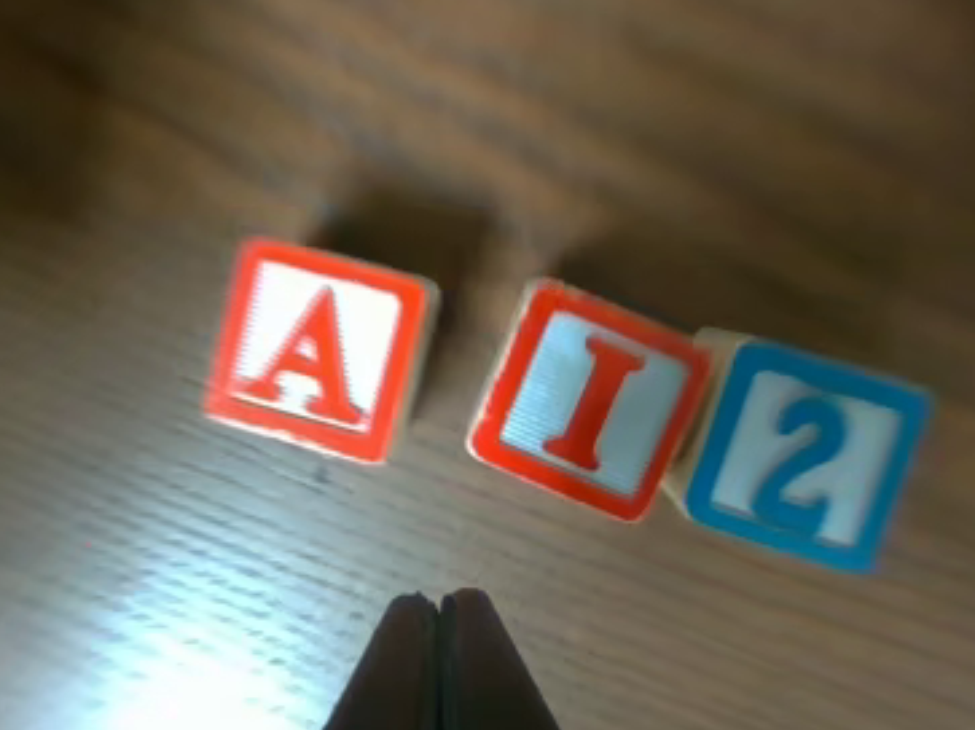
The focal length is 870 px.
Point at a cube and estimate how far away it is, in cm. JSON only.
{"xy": [592, 387], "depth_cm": 13.3}
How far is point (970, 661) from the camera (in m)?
0.16
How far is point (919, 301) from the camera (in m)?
0.16
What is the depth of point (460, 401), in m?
0.17
